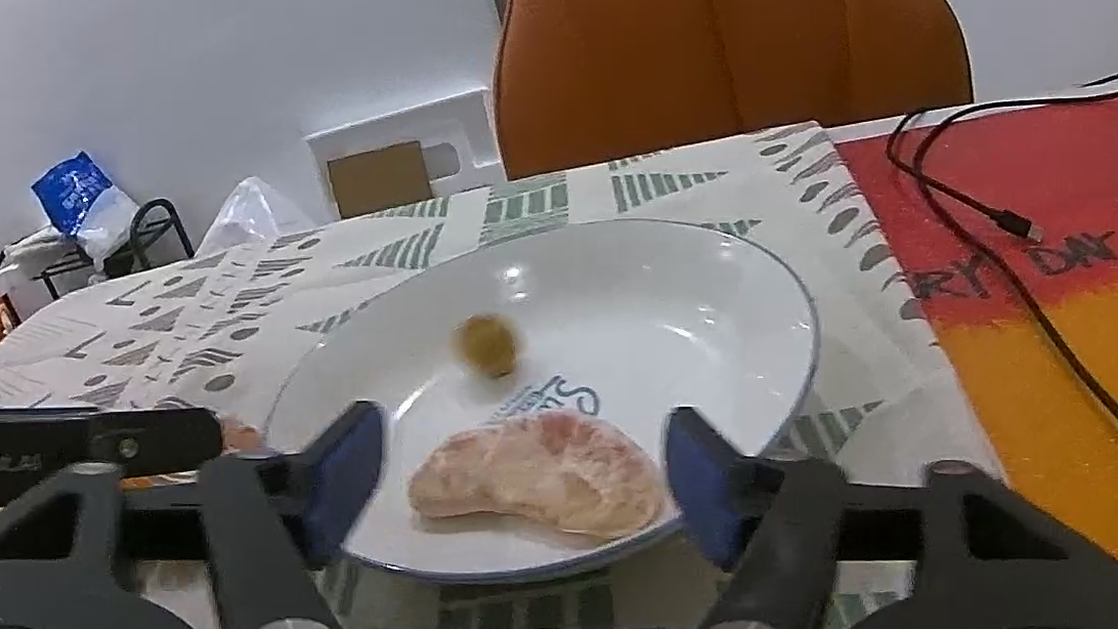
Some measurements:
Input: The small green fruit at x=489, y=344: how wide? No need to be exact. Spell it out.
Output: three centimetres
